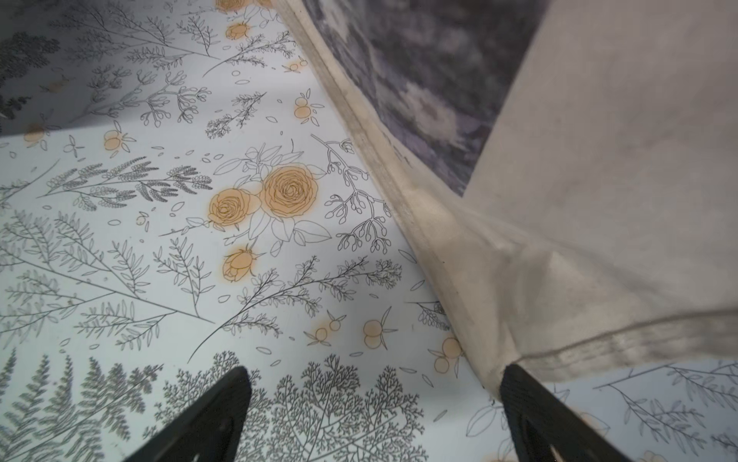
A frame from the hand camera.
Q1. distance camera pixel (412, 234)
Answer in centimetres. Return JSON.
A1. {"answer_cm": 16.8}

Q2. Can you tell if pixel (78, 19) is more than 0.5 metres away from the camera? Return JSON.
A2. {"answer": false}

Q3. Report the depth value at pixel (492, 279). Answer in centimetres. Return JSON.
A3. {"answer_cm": 15.4}

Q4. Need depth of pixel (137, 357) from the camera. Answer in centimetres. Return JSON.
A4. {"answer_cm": 14.4}

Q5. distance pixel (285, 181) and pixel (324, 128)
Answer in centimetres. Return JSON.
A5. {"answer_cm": 5.1}

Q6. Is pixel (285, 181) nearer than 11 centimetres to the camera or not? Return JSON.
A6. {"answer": false}

